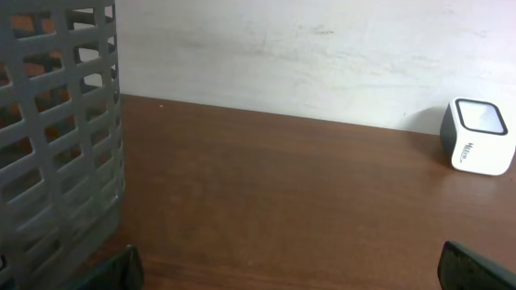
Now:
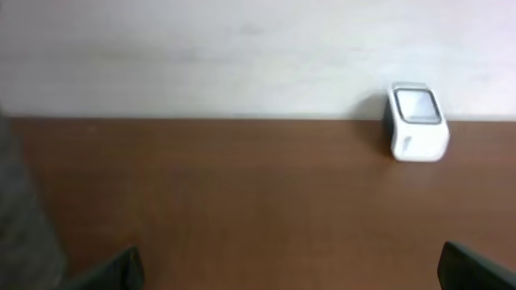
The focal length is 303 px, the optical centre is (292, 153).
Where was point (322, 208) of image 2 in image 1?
[372, 196]
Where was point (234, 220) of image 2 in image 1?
[283, 192]
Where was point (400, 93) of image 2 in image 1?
[462, 103]
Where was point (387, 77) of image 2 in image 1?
[448, 91]
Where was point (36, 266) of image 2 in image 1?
[111, 160]
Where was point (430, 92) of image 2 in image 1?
[494, 106]
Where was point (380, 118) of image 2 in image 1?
[437, 132]
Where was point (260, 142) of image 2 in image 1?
[314, 136]
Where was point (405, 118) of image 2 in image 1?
[467, 126]
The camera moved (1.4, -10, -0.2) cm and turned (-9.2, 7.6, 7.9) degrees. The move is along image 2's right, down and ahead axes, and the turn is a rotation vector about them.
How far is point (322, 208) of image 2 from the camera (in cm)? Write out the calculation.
In image 1: (372, 196)
Lens distortion: small
Without the rotation = (372, 196) rotated by (9.2, -7.6, -7.9) degrees = (331, 138)
Disparity in y = 138 - 208 = -70 px
Pixels from centre = 138 - 153 = -15 px
Depth = (focal length · move down - pixels from centre · move ahead) / disparity = (303 · (-10) - (-15) · (-0.2)) / (-70) = (-3030 - 3) / (-70) = -3033 / (-70) = 43.3 cm
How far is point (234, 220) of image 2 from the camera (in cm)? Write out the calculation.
In image 1: (283, 192)
Lens distortion: small
Without the rotation = (283, 192) rotated by (9.2, -7.6, -7.9) degrees = (245, 147)
Disparity in y = 147 - 220 = -73 px
Pixels from centre = 147 - 153 = -6 px
Depth = (focal length · move down - pixels from centre · move ahead) / disparity = (303 · (-10) - (-6) · (-0.2)) / (-73) = (-3030 - 1.2) / (-73) = -3031.2 / (-73) = 41.5 cm
